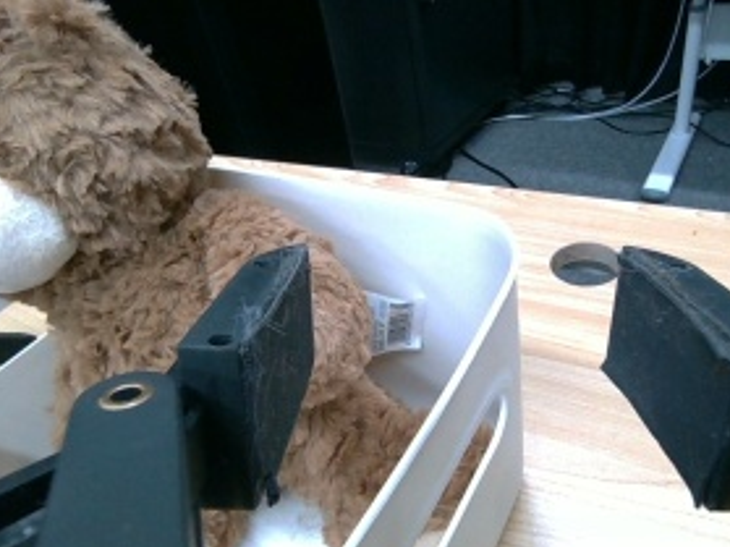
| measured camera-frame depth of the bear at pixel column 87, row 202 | 22.5 cm. |
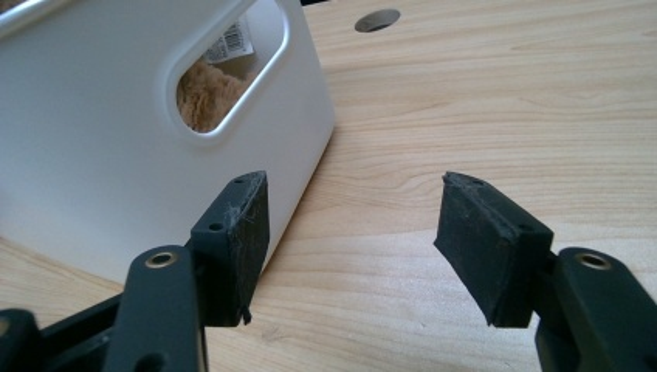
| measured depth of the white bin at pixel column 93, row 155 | 10.1 cm. |
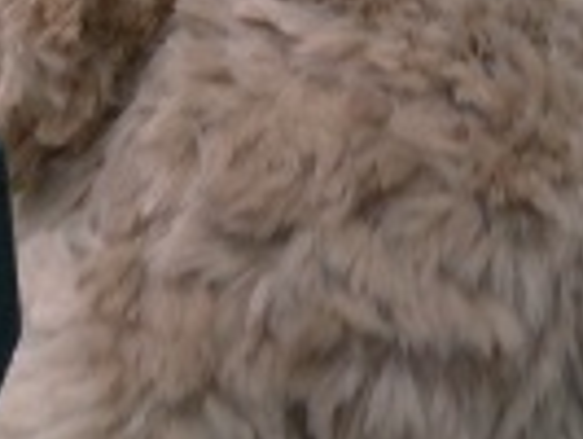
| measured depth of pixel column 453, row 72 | 13.8 cm. |
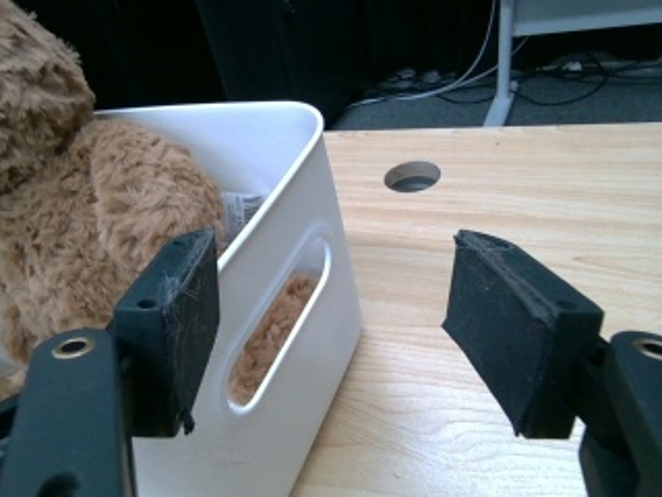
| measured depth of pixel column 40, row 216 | 22.6 cm. |
